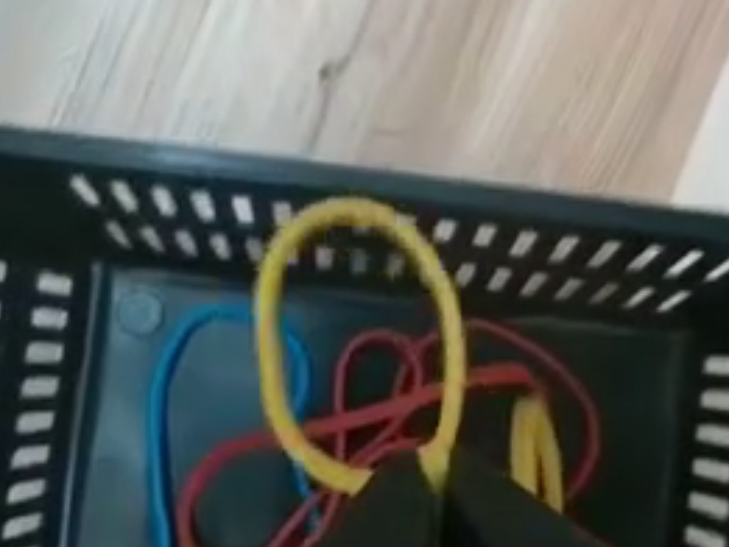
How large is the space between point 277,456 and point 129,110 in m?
0.082

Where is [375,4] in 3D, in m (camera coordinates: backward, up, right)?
(-0.201, 0.058, 0.002)

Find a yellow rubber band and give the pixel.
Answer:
(356,341)

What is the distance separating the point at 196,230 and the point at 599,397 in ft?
0.296

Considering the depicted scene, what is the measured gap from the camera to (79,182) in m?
0.152

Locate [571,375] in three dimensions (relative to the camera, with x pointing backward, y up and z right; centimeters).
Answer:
(-19.0, -2.2, 4.3)

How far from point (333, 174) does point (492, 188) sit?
0.98 inches

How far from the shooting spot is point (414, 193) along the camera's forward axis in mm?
142

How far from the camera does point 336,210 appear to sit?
14.4 cm

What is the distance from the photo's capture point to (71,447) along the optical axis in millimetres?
187

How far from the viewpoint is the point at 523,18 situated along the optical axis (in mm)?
201

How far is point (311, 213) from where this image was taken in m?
0.145

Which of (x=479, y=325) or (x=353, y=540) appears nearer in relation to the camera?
(x=353, y=540)

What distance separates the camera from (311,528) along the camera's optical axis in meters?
0.187

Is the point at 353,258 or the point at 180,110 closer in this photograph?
the point at 353,258

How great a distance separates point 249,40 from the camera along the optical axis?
20.1 centimetres

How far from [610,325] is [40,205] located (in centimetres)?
11.5
